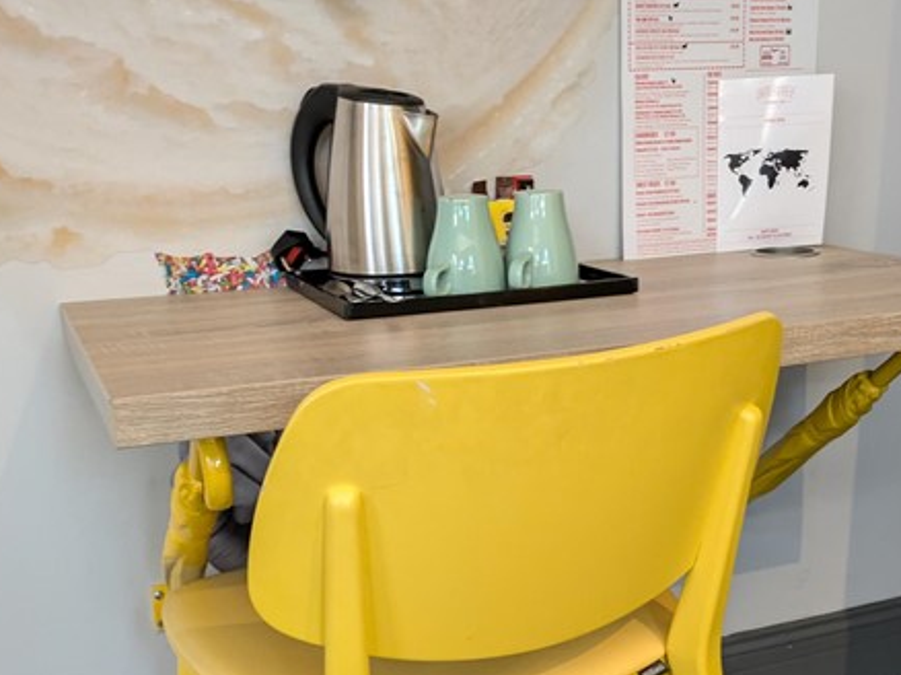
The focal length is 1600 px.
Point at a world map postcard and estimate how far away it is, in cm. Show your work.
Location: (774, 159)
Endpoints: (766, 247), (782, 75)
Size in the image = √((782 - 766)² + (247 - 75)²) = 173 px
True size ≈ 21.8 cm
Distance = focal length · true size / size in the image = 1600 · 21.8 / 173 = 201.6 cm
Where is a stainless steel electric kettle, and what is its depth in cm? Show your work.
Location: (367, 178)
Endpoints: (346, 85), (398, 282)
Size in the image = √((398 - 346)² + (282 - 85)²) = 204 px
True size ≈ 21.5 cm
Distance = focal length · true size / size in the image = 1600 · 21.5 / 204 = 168.6 cm
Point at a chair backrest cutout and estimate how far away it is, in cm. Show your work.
Location: (513, 490)
Endpoints: (249, 569), (768, 412)
Size in the image = √((768 - 249)² + (569 - 412)²) = 542 px
True size ≈ 45.0 cm
Distance = focal length · true size / size in the image = 1600 · 45.0 / 542 = 132.8 cm
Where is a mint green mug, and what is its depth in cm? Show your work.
Location: (542, 243)
Endpoints: (539, 192), (542, 285)
Size in the image = √((542 - 539)² + (285 - 192)²) = 93 px
True size ≈ 9.9 cm
Distance = focal length · true size / size in the image = 1600 · 9.9 / 93 = 170.3 cm
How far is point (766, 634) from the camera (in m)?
2.312
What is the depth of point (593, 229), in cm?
200.4
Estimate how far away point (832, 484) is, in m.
2.301
